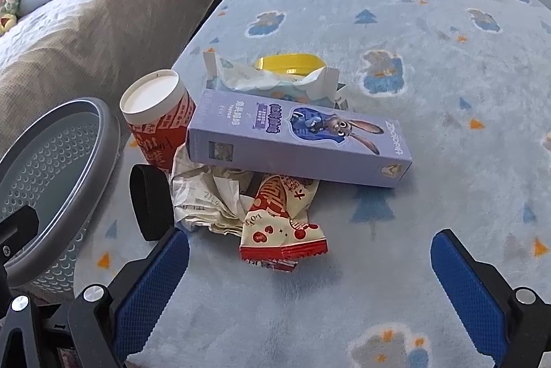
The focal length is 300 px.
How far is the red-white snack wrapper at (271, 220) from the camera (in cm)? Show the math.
Actual span ≈ 4.4 cm
Opposite edges: (245, 217), (321, 228)
Span in the image = √((321 - 245)² + (228 - 217)²) = 77 px
Distance from the camera = focal length · actual span / span in the image = 300 · 4.4 / 77 = 17.1 cm
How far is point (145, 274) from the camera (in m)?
0.076
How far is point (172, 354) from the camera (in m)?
0.149
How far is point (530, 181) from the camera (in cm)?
20.9
